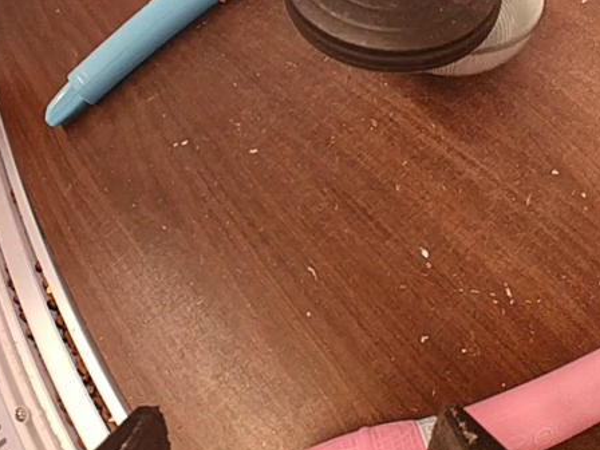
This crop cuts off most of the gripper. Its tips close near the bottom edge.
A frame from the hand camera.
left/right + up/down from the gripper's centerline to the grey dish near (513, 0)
Right: 12.3cm, up: 9.5cm

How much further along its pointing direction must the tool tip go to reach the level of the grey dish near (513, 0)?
18.0cm

